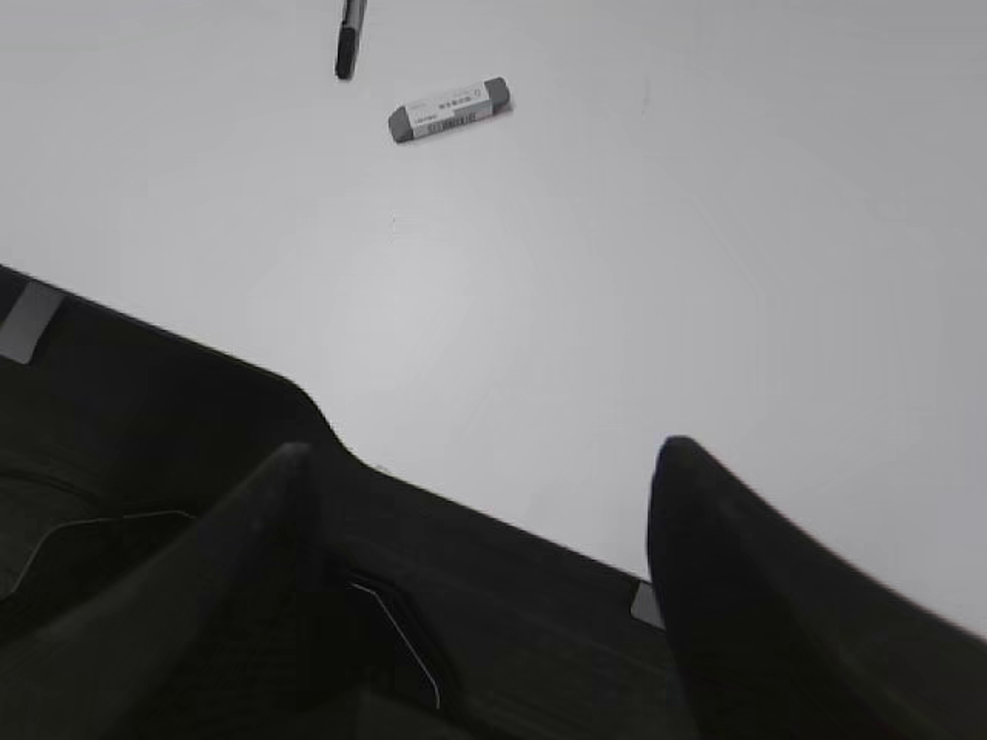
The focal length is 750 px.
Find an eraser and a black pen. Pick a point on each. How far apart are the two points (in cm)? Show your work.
Eraser: pixel (460, 107), depth ≈ 39.1 cm
Black pen: pixel (344, 62), depth ≈ 40.7 cm
Gap in the image plane ≈ 6.9 cm
Depth gap = 40.7 − 39.1 = 1.6 cm
Distance = √(gap in the image plane² + depth gap²) = √(6.9² + 1.6²) = 7.1 cm
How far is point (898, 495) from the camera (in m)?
0.336
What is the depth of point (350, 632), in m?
0.945
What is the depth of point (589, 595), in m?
1.023
